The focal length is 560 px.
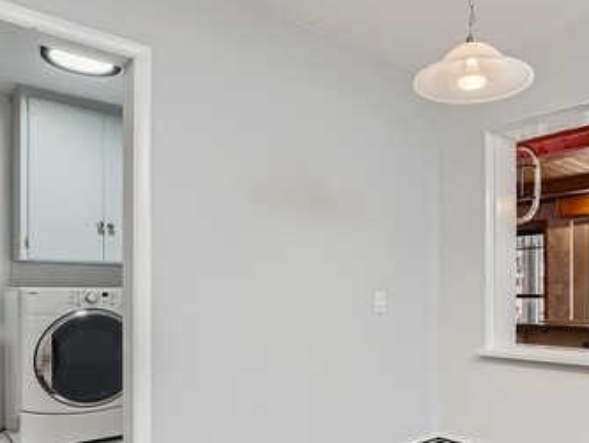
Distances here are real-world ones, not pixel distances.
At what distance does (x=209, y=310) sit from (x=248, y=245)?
13.1 inches

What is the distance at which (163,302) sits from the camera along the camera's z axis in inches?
88.4

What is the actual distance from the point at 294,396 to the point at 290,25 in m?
1.72

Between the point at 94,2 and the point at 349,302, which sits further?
the point at 349,302

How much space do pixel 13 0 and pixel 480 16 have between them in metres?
1.83

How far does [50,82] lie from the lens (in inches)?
141

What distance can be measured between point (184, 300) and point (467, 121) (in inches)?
72.9

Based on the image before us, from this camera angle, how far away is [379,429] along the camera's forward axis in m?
2.86

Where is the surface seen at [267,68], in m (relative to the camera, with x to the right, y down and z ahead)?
(-0.10, -0.67, 2.65)

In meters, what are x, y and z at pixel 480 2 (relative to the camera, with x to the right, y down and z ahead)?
(0.81, -0.94, 2.45)

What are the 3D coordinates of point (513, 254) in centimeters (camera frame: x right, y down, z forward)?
(126, 18, 306)

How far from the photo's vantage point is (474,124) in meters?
3.07

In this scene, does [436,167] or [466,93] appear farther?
[436,167]

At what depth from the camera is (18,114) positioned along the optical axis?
368cm

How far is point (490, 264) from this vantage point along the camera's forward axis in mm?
2935

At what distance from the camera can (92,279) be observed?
3974 millimetres

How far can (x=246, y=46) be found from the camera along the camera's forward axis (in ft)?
8.52

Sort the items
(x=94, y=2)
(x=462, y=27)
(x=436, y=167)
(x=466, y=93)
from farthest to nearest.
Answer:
(x=436, y=167) → (x=462, y=27) → (x=94, y=2) → (x=466, y=93)

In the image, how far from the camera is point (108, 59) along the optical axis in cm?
229

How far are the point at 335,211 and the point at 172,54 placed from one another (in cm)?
99

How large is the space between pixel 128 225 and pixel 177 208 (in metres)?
0.20

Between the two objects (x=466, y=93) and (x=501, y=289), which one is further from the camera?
(x=501, y=289)

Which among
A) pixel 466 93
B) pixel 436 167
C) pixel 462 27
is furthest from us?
pixel 436 167
